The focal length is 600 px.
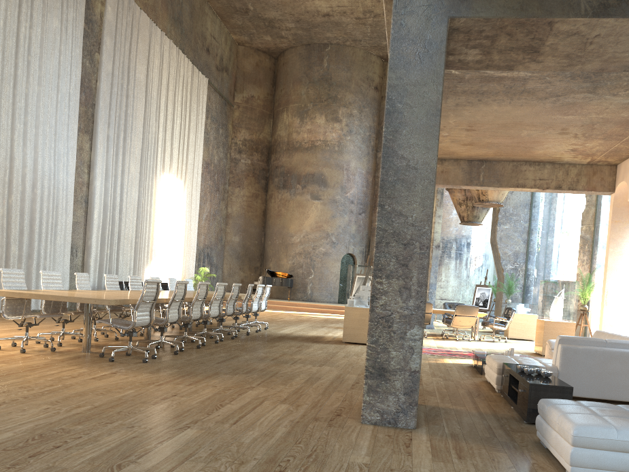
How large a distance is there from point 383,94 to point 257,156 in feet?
21.3

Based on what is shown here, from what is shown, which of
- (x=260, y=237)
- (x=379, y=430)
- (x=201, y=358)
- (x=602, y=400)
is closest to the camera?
(x=379, y=430)

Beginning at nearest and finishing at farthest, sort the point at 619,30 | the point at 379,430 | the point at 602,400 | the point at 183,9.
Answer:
the point at 379,430, the point at 619,30, the point at 602,400, the point at 183,9

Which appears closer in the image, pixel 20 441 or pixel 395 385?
pixel 20 441

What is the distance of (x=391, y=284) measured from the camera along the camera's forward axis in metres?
4.79

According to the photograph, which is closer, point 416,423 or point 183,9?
point 416,423

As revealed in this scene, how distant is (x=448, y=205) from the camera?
2562cm

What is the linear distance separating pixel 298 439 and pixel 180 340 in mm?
6258

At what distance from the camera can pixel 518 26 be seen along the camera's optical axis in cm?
498

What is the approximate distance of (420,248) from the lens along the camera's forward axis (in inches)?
188

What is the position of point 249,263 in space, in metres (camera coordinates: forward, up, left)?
(27.82, -1.29, 3.04)

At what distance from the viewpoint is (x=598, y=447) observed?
354 cm

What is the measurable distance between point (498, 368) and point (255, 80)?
2361 centimetres

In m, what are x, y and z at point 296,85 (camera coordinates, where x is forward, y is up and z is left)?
(27.43, 6.60, 0.81)

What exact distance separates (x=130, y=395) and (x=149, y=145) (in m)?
14.7

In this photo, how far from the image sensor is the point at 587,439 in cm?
355

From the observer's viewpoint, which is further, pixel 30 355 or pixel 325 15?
pixel 325 15

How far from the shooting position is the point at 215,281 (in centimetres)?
2624

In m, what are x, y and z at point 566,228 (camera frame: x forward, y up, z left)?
(38.81, 0.42, -16.21)

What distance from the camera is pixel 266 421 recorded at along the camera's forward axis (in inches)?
180

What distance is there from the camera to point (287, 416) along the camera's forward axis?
479cm

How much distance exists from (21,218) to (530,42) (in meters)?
11.2

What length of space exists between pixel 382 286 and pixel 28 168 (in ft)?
35.7
